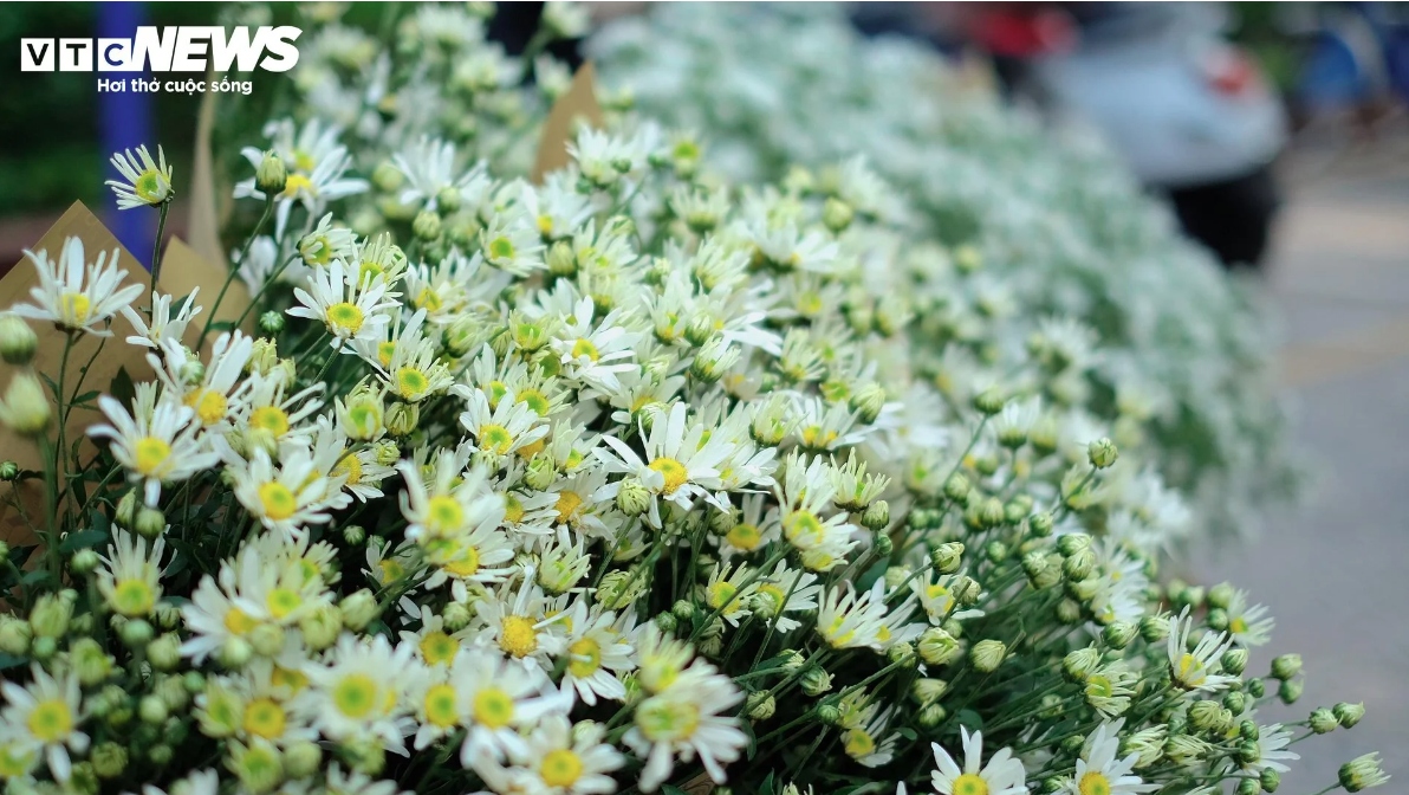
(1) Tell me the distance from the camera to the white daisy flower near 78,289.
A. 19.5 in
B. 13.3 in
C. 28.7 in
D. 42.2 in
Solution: A
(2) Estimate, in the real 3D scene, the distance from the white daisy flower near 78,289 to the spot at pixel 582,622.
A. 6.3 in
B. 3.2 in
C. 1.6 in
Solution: A
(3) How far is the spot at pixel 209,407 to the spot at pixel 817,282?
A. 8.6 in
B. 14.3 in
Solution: A
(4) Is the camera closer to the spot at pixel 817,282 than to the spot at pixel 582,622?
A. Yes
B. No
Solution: B
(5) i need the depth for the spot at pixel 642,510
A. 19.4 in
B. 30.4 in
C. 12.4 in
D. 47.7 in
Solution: A
